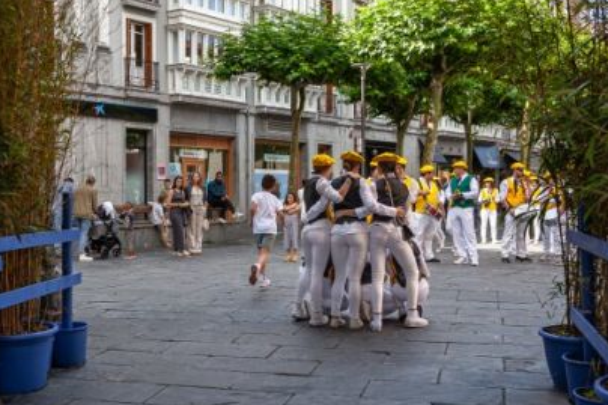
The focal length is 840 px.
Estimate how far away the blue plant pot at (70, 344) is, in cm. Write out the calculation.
Opposite edges: (73, 321), (72, 368)
True size ≈ 34.9 cm
Size in pixels = sqrt((73 - 72)^2 + (368 - 321)^2) = 47 px
Depth = focal length * true size / size in pixels = 840 * 34.9 / 47 = 623.7 cm
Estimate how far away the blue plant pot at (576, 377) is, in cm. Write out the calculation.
Opposite edges: (566, 355), (571, 399)
True size ≈ 26.3 cm
Size in pixels = sqrt((571 - 566)^2 + (399 - 355)^2) = 44 px
Depth = focal length * true size / size in pixels = 840 * 26.3 / 44 = 502.1 cm
